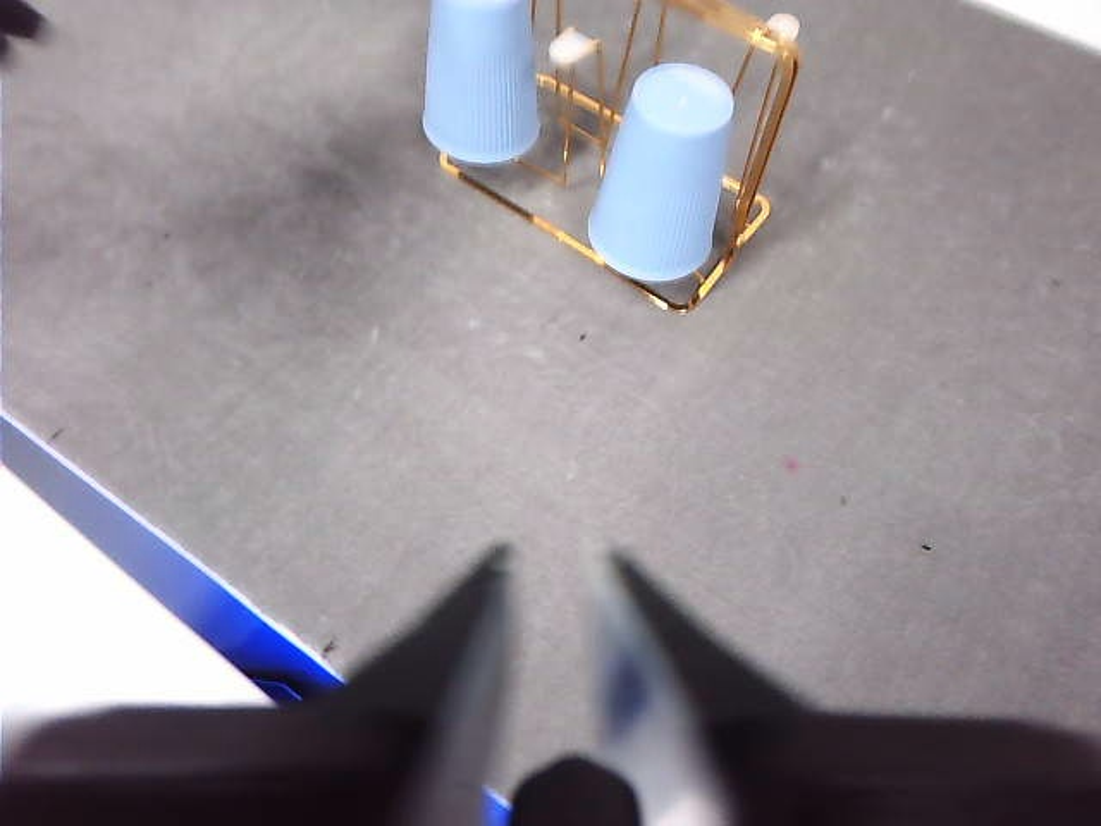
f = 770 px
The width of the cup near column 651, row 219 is 0.07 m.
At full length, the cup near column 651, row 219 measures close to 0.12 m.
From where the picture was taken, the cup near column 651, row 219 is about 0.45 m away.
